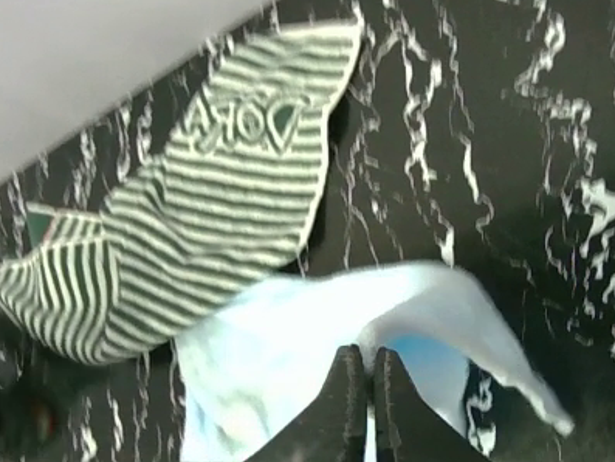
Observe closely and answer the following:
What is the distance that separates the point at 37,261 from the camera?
0.788 meters

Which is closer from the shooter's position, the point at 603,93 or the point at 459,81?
the point at 603,93

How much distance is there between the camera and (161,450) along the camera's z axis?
0.638 metres

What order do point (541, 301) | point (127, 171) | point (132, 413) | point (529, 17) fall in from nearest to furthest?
point (541, 301) < point (529, 17) < point (132, 413) < point (127, 171)

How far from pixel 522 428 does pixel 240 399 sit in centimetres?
27.3

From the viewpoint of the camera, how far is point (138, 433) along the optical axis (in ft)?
2.180

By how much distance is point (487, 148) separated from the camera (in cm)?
50.1

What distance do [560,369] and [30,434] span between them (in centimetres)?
41.6

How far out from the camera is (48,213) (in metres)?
0.856

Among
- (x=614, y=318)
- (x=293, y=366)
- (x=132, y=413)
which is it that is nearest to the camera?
(x=614, y=318)

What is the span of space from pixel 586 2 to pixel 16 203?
0.781m

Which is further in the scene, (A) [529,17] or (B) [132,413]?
(B) [132,413]

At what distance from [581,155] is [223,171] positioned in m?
0.370

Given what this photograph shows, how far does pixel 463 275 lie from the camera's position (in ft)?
1.582

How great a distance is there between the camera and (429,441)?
0.281 feet

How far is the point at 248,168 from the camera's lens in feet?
2.148

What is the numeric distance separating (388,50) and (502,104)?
137 millimetres

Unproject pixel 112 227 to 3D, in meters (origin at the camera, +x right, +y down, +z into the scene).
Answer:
(-0.225, -0.003, 0.739)

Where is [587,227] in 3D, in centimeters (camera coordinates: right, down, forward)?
(21.0, -0.3, 43.5)

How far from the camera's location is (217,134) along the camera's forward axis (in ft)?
2.253

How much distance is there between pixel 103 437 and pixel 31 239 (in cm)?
31.3

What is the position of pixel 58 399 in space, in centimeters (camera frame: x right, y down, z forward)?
(-20.8, 14.2, 52.2)

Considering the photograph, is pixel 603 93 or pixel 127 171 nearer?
pixel 603 93
